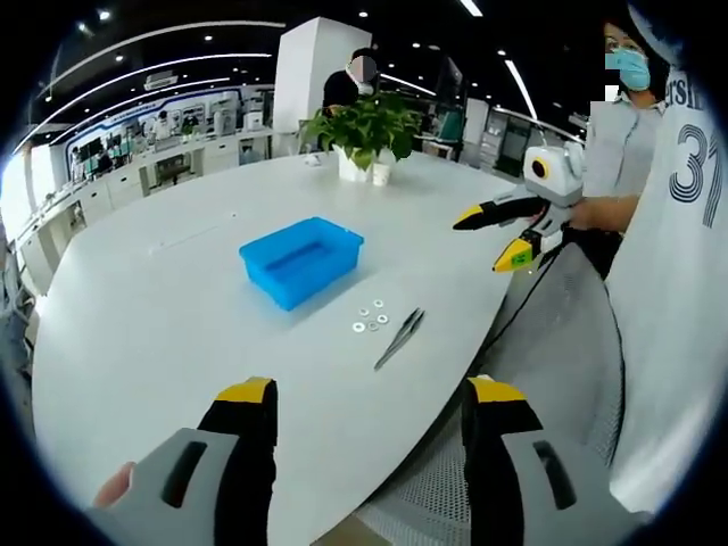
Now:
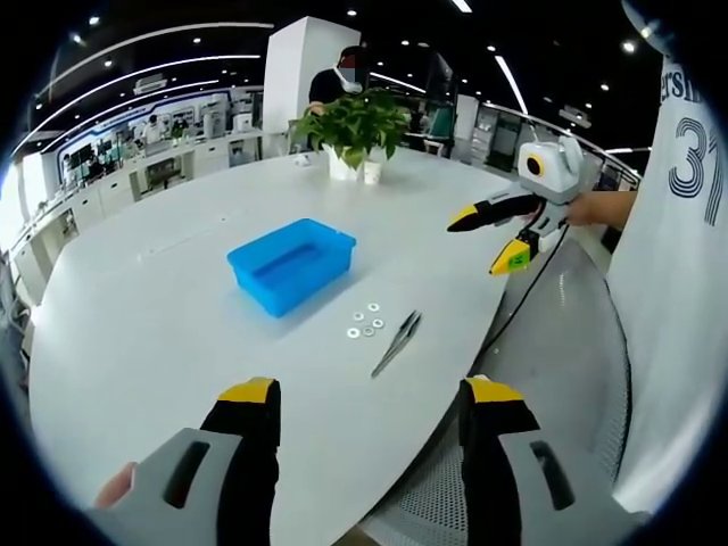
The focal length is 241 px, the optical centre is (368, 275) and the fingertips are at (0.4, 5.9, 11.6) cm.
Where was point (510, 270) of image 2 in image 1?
[512, 268]
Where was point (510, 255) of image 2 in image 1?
[513, 253]
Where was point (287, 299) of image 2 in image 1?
[296, 293]
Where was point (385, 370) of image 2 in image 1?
[388, 363]
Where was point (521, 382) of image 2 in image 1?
[518, 376]
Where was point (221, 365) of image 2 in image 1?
[229, 357]
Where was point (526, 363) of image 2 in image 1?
[525, 361]
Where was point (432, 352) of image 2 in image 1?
[435, 348]
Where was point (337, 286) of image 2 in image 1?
[344, 282]
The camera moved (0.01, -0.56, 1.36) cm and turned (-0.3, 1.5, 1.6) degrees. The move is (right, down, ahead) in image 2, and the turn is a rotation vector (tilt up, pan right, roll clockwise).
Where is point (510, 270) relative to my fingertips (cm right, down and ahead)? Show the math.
In image 1: (512, 268)
Lens distortion: too large to triangulate
Estimated depth ≈ 22.4 cm
Right of the camera ≈ 15.1 cm
Down from the camera ≈ -0.5 cm
From the fingertips = (right, down, depth) − fingertips = (15.1, -0.5, 22.4) − (0.4, 5.9, 11.6) = (14.7, -6.4, 10.8) cm
Would closing now pinch that exact spot? no
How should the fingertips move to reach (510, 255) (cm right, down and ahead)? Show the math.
In image 1: (513, 253)
Lens distortion: too large to triangulate
Estimated depth ≈ 21.7 cm
Right of the camera ≈ 14.7 cm
Down from the camera ≈ -2.0 cm
From the fingertips = (right, down, depth) − fingertips = (14.7, -2.0, 21.7) − (0.4, 5.9, 11.6) = (14.3, -7.9, 10.1) cm
Would closing now pinch that exact spot? no
